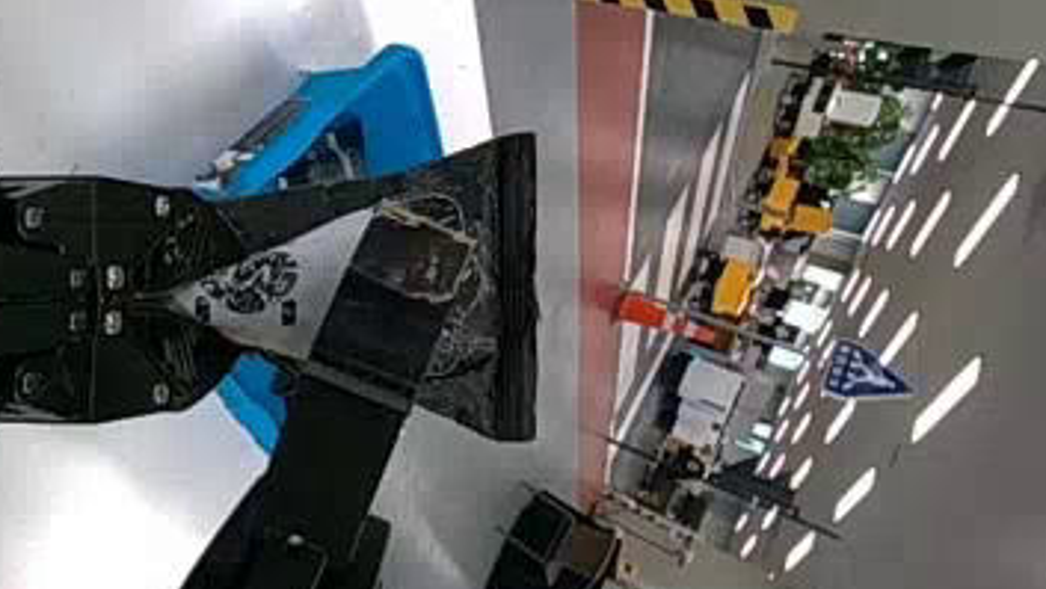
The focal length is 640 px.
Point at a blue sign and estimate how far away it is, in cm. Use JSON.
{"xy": [863, 380], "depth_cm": 406.4}
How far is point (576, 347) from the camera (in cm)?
439.9
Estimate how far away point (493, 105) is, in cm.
227.0
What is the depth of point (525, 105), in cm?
250.3
